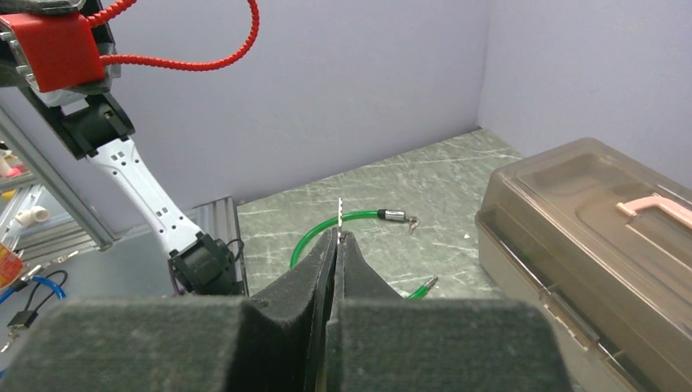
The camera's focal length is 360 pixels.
Which of the brown translucent toolbox at <584, 216> and the red lock at <51, 41> sits nearer to my fingertips? Answer: That would be the red lock.
